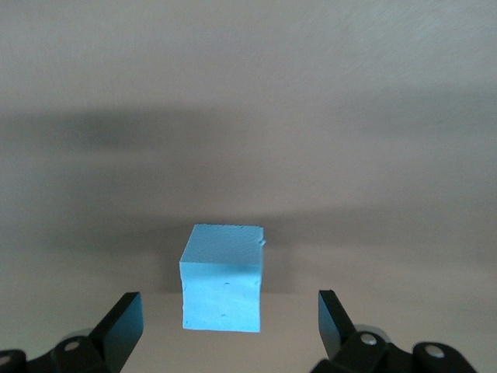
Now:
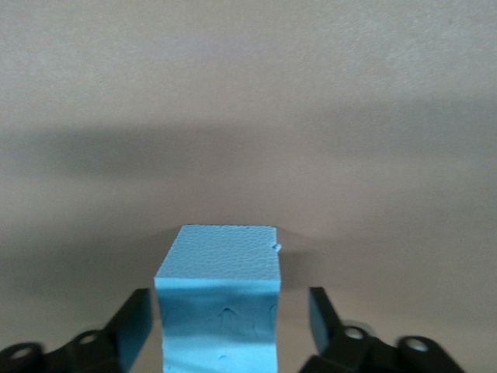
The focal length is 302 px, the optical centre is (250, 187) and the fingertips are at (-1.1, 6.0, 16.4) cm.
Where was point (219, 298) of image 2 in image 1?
[222, 276]
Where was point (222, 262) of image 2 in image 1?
[224, 252]
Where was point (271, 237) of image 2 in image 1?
[258, 234]
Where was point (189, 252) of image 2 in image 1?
[201, 244]
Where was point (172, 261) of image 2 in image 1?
[190, 251]
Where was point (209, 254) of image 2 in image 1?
[214, 246]
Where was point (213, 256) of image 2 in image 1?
[217, 247]
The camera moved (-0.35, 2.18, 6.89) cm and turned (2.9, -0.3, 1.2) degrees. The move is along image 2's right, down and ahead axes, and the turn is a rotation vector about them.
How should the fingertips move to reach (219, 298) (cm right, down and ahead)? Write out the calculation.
Match in image 1: (222, 276)
Lens distortion: small
Corrected for the turn = (222, 276) rotated by (-2.9, 0.3, -1.2) degrees = (225, 293)
Disparity in x = 225 - 219 = 6 px, too small to triangulate
Depth by eye ≈ 13.5 cm
Right of the camera = (x - centre x) × depth / focal length = (219 - 250) × 13.5 / 302 = -1.4 cm
Down from the camera = (y - centre y) × depth / focal length = (298 - 187) × 13.5 / 302 = 5.0 cm
Offset = (right, down, depth) - fingertips = (-1.4, 5.0, 13.5) - (-1.1, 6.0, 16.4) = (-0.3, -1.0, -2.9) cm
Between the fingers? maybe
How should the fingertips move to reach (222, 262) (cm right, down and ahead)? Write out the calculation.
Match in image 1: (224, 252)
Lens distortion: small
Corrected for the turn = (224, 252) rotated by (-2.9, 0.3, -1.2) degrees = (227, 269)
Disparity in y = 269 - 262 = 7 px, too small to triangulate
Depth by eye ≈ 14.8 cm
Right of the camera = (x - centre x) × depth / focal length = (222 - 250) × 14.8 / 302 = -1.4 cm
Down from the camera = (y - centre y) × depth / focal length = (262 - 187) × 14.8 / 302 = 3.7 cm
Offset = (right, down, depth) - fingertips = (-1.4, 3.7, 14.8) - (-1.1, 6.0, 16.4) = (-0.3, -2.3, -1.6) cm
Between the fingers? no
